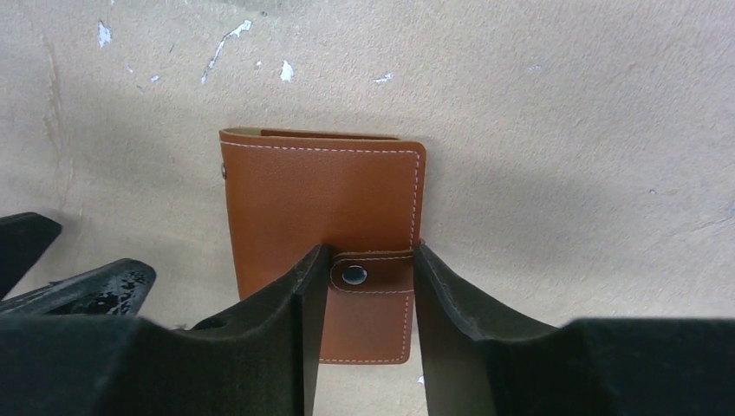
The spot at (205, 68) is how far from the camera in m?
0.144 m

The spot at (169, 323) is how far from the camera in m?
0.197 m

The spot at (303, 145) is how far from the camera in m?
0.137 m

